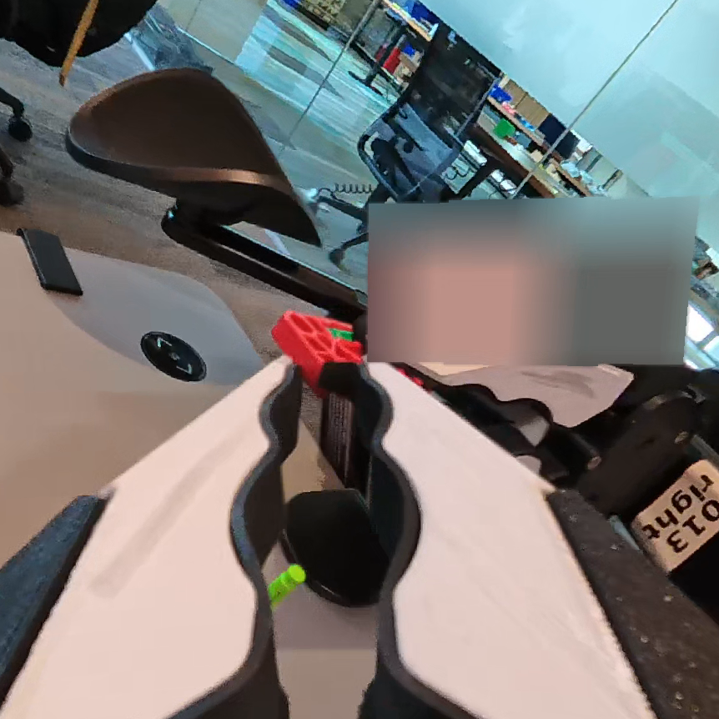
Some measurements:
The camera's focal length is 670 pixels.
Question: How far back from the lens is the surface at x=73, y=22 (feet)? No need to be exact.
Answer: 5ft.

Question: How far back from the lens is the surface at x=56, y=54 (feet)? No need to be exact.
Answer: 5ft.

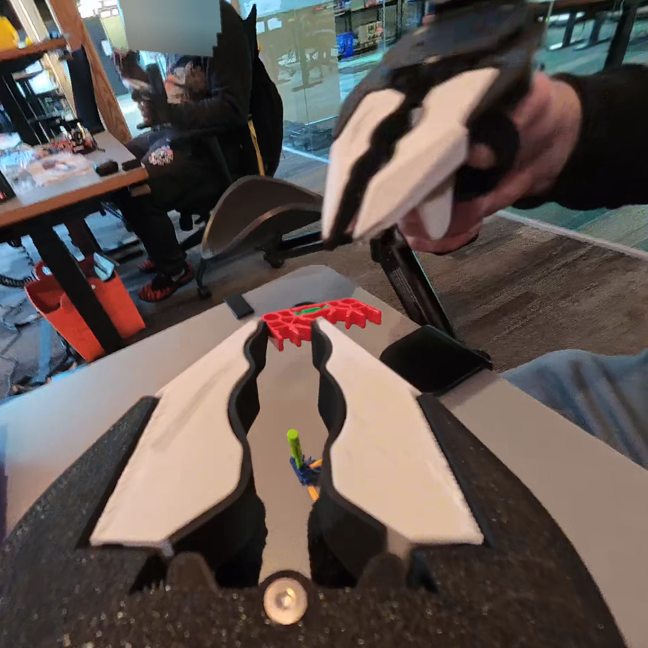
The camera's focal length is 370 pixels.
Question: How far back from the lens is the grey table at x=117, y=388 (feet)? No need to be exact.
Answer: 1ft.

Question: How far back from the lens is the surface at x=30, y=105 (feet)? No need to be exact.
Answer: 16ft.

